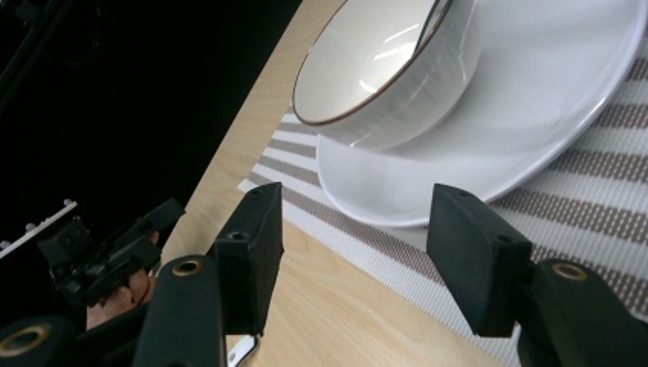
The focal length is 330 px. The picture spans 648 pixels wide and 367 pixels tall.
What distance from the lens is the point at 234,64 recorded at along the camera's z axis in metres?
1.088

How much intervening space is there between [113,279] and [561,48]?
0.368 meters

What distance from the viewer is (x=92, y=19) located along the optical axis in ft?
2.881

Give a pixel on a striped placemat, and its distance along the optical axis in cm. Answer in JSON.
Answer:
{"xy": [596, 207], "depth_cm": 12.7}

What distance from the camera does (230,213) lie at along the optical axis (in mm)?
390

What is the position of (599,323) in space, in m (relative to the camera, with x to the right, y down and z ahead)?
(0.044, 0.022, 0.052)

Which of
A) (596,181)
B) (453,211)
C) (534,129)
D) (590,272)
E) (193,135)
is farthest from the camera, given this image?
(193,135)

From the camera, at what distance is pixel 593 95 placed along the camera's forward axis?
0.128m

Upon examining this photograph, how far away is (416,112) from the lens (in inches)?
6.21

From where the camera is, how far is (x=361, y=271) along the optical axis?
201 millimetres

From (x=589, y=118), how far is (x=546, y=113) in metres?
0.028

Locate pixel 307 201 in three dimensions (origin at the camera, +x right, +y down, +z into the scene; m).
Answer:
(-0.012, 0.014, 0.278)

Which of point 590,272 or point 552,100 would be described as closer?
point 590,272

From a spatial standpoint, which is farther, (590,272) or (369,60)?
(369,60)

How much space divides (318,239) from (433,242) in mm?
146

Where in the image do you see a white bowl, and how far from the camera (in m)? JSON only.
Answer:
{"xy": [373, 69], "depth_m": 0.226}

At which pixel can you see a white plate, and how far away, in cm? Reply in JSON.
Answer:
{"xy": [534, 98], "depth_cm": 16.3}

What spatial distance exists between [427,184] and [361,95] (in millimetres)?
82

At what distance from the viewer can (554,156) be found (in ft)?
0.424

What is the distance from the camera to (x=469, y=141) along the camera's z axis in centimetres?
17.6
